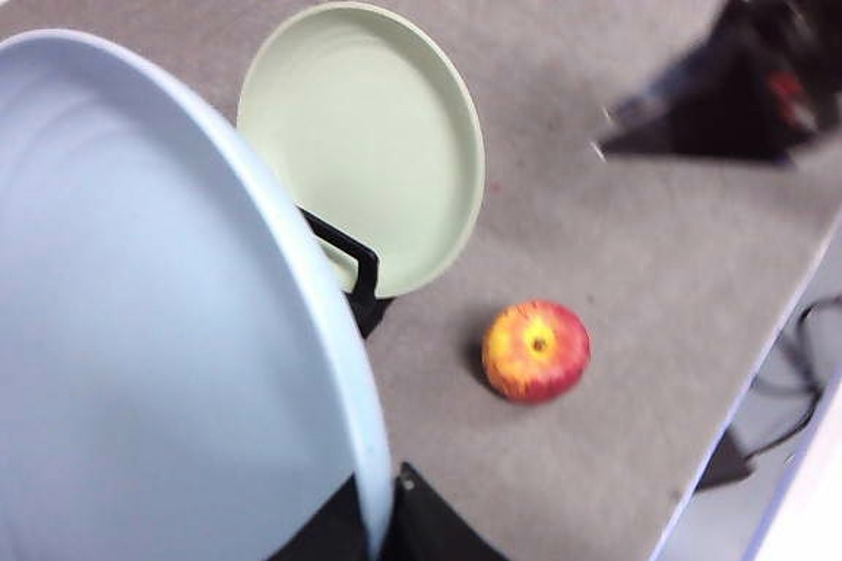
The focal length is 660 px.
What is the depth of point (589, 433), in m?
0.48
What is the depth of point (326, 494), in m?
0.14
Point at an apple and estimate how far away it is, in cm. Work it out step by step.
Pixel: (535, 349)
Edge pixels: (483, 351), (589, 351)
Apparent size = 589 - 483 = 106 px
Physical size ≈ 7.1 cm
Depth = focal length · physical size / apparent size = 660 · 7.1 / 106 = 44.2 cm
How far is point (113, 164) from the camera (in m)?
0.17
